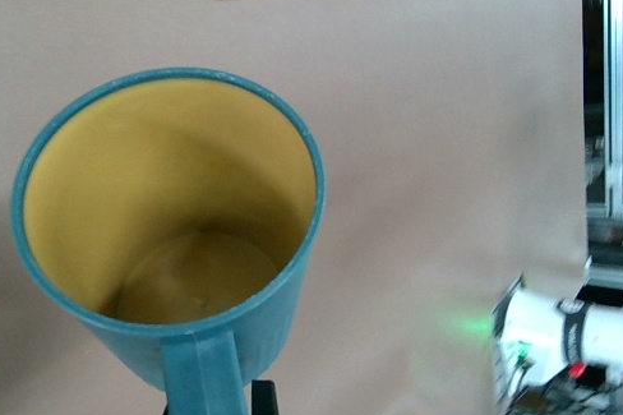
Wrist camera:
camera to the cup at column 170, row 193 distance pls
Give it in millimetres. 187 mm.
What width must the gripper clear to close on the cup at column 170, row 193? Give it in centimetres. 7.2 cm.
